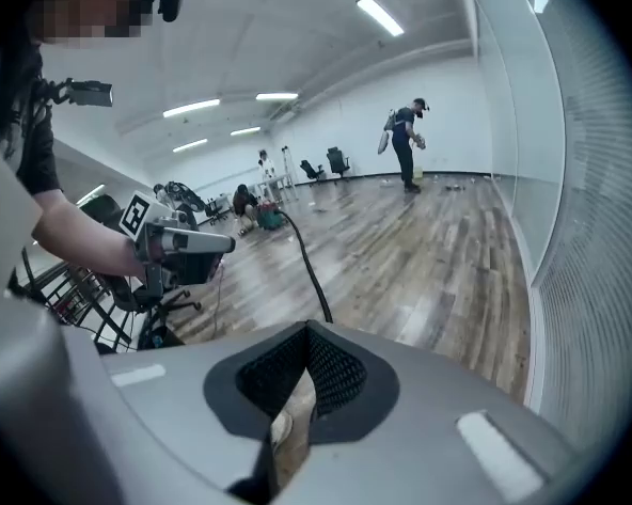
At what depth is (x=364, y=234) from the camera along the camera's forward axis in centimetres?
168.0

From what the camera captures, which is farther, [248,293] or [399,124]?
[399,124]

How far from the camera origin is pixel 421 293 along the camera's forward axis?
34.60 inches

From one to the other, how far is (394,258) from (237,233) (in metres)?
2.867

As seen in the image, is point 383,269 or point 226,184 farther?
point 226,184

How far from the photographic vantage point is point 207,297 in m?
1.359

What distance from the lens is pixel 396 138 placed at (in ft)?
7.015

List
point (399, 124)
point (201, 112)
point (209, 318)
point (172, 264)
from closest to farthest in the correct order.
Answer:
point (172, 264) < point (209, 318) < point (399, 124) < point (201, 112)

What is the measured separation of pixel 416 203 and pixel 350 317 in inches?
78.52

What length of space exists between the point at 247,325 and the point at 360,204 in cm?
234.4

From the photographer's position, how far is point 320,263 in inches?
56.38

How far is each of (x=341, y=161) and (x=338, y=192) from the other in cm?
186.9

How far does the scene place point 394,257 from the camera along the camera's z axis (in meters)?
1.229

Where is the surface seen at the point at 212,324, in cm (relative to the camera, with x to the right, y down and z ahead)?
(-77.8, 55.4, 105.0)

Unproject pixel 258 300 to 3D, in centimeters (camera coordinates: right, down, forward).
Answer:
(-44.2, 37.8, 119.4)

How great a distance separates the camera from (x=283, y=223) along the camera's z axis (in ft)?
8.853

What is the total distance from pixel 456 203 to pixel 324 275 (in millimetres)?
2064

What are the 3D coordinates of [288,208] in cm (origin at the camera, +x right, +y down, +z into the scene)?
(-62.9, -101.6, 363.1)

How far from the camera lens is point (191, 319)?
112.1 cm

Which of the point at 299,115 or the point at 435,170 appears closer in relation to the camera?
the point at 435,170

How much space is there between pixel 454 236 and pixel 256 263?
1998mm

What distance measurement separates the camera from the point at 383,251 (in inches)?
52.61

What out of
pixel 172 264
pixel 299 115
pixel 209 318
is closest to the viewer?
pixel 172 264
